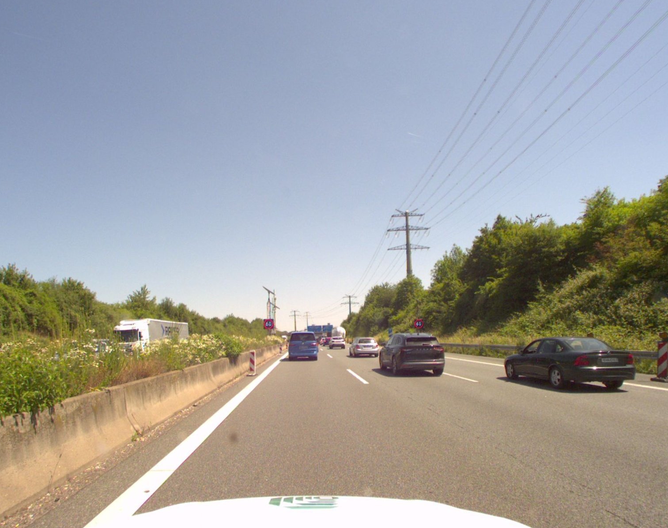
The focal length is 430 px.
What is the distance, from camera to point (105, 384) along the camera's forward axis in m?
5.66

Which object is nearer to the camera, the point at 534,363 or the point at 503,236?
the point at 534,363

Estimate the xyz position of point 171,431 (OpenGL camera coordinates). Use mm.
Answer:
(-2645, -2665, -6419)

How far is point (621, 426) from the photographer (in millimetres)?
6903

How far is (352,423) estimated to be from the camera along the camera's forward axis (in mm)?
7057

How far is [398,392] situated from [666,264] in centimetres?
2114

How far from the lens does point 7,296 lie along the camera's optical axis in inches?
1502

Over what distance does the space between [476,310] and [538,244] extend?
439 inches

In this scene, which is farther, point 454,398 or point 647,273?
point 647,273

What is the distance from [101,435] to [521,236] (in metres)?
41.9

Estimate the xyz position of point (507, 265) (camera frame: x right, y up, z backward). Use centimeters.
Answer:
(1626, -41, -4268)

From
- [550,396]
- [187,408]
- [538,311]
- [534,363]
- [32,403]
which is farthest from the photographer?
[538,311]

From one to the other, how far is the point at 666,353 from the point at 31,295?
1995 inches

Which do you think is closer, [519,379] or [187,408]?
[187,408]

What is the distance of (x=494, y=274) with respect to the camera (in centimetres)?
4838

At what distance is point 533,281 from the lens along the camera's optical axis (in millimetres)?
38508

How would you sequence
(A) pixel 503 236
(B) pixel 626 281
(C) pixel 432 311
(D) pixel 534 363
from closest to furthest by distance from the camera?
(D) pixel 534 363 → (B) pixel 626 281 → (A) pixel 503 236 → (C) pixel 432 311

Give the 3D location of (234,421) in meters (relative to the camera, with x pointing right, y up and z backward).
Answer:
(-1.83, -2.81, -7.33)

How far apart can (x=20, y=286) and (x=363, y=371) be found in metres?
42.5

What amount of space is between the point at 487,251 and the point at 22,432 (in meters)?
50.3

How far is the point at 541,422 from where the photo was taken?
7.21m

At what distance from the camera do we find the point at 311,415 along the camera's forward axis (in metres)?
7.86

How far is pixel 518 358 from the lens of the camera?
1403 cm
